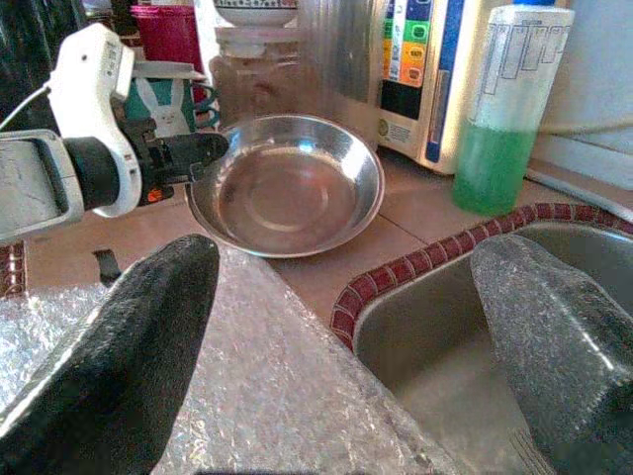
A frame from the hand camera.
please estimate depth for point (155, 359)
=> Looks like 66 millimetres.
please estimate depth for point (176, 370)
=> Looks like 74 millimetres.
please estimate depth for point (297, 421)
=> Looks like 176 millimetres.
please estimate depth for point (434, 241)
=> Looks like 333 millimetres.
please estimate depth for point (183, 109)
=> Looks like 451 millimetres.
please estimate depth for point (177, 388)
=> Looks like 75 millimetres.
